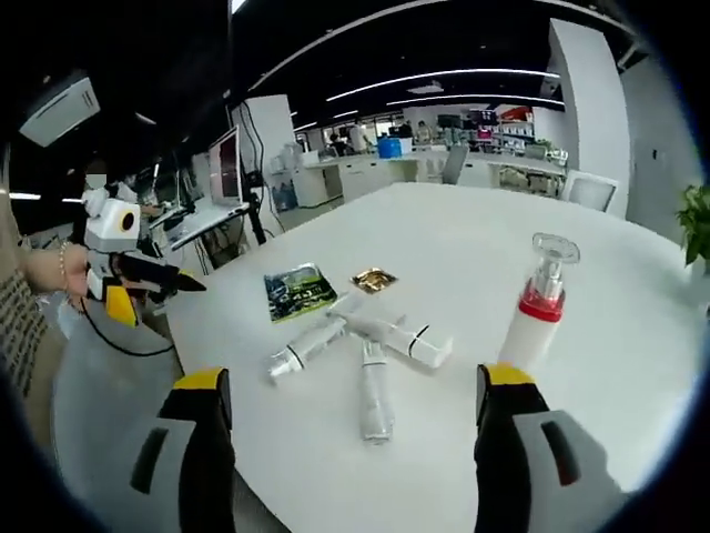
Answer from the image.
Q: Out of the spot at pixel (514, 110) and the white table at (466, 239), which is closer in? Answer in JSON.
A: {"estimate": "white table at (466, 239)"}
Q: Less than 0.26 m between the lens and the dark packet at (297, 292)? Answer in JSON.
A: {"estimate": false}
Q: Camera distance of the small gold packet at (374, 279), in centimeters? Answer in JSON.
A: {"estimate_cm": 41.2}
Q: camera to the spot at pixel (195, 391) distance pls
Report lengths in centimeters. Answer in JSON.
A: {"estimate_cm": 7.1}
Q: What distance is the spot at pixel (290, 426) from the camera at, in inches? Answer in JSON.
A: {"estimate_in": 7.7}
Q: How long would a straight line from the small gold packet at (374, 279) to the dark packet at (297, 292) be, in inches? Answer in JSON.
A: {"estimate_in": 5.5}
